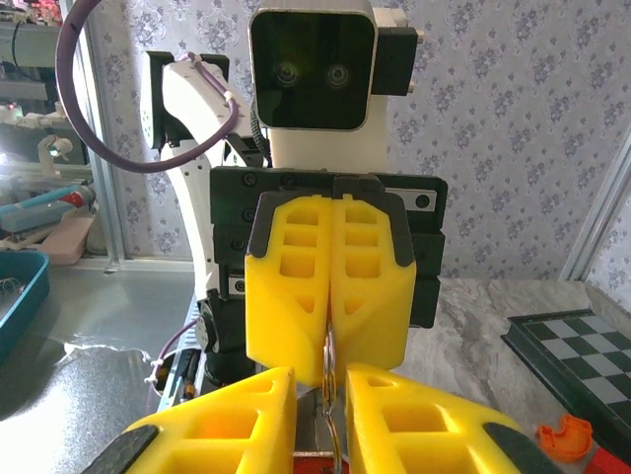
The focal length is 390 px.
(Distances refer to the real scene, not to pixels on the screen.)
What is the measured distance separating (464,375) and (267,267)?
1.853ft

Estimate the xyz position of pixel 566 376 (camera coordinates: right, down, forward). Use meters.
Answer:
(0.356, 0.198, 0.544)

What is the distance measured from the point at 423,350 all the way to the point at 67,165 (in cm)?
107.3

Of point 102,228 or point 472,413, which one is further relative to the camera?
point 102,228

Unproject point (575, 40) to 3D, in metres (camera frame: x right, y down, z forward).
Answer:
(0.459, -0.349, 0.678)

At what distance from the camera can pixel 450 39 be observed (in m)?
0.657

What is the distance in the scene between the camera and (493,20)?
64.9 cm

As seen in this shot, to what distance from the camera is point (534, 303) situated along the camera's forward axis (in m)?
0.766

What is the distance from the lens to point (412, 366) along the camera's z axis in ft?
1.931

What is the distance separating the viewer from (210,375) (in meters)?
0.509

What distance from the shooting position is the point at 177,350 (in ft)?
1.897

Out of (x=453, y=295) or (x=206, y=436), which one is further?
(x=453, y=295)

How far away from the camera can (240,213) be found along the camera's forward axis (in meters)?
0.162

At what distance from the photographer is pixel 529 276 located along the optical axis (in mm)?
918

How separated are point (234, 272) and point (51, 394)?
18.52 inches

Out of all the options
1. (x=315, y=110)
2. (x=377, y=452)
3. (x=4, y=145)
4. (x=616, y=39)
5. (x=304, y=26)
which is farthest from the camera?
(x=4, y=145)

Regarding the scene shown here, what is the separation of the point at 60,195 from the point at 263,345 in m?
1.015

